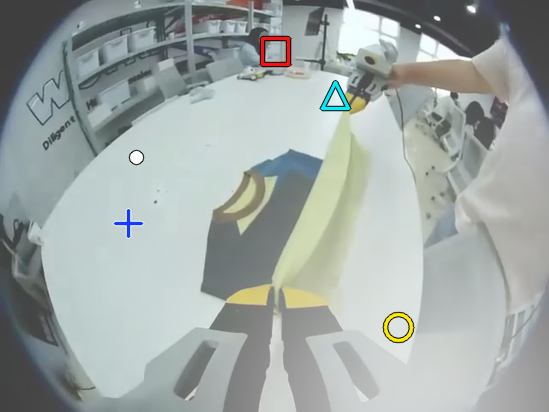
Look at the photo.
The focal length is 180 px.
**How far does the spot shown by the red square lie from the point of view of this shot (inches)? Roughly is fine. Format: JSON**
{"value_in": 135}

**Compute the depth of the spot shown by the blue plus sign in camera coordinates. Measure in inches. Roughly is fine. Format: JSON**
{"value_in": 12}

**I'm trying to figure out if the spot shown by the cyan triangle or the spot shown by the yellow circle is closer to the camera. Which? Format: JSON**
{"value": "spot shown by the yellow circle"}

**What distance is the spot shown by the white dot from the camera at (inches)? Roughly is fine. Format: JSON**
{"value_in": 18}

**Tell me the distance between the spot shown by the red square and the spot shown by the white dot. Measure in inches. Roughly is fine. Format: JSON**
{"value_in": 189}

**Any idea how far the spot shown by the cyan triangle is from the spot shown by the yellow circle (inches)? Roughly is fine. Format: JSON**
{"value_in": 41}

